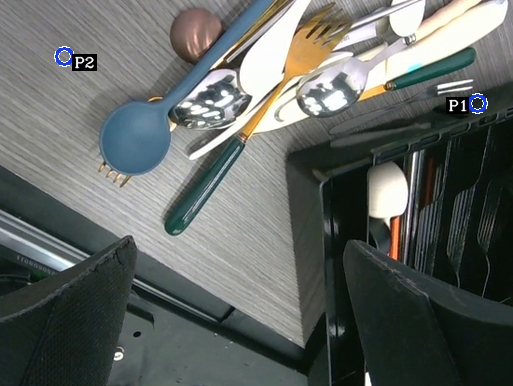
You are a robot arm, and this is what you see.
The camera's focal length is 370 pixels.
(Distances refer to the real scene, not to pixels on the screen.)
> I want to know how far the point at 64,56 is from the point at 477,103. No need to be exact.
The point at 64,56 and the point at 477,103 are 298 mm apart.
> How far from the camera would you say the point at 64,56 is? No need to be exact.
The estimated depth of the point at 64,56 from the camera is 195 mm.
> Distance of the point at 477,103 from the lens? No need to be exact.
Measured from the camera, the point at 477,103 is 294 mm away.
